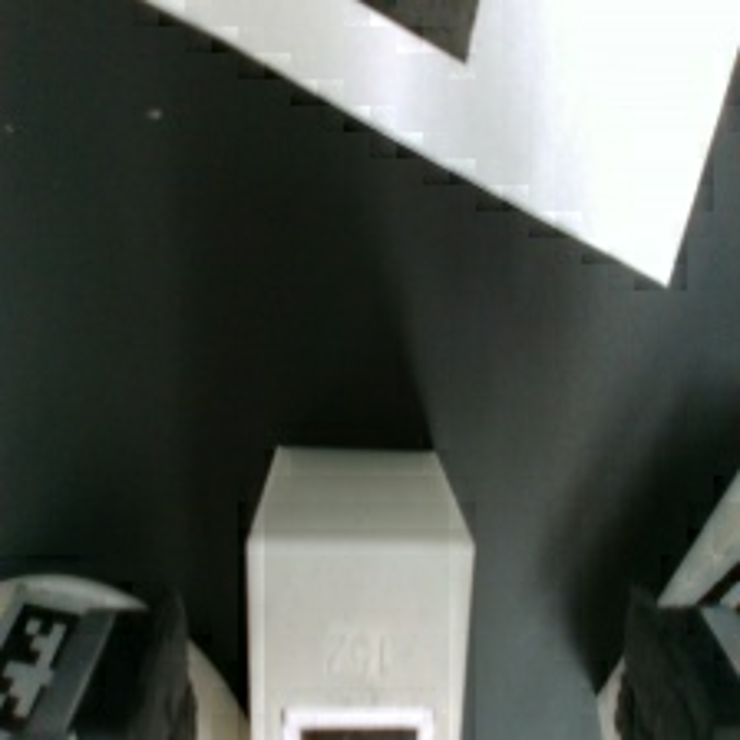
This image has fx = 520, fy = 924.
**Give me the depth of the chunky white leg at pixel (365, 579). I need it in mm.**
83mm

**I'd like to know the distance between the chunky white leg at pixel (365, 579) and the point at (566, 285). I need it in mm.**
58mm

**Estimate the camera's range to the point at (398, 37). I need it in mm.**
98mm

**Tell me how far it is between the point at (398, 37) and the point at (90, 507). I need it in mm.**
87mm

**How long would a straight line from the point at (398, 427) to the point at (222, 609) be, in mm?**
49mm

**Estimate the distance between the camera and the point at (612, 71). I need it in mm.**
101mm

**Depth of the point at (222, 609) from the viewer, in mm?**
124mm

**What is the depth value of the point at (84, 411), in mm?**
111mm

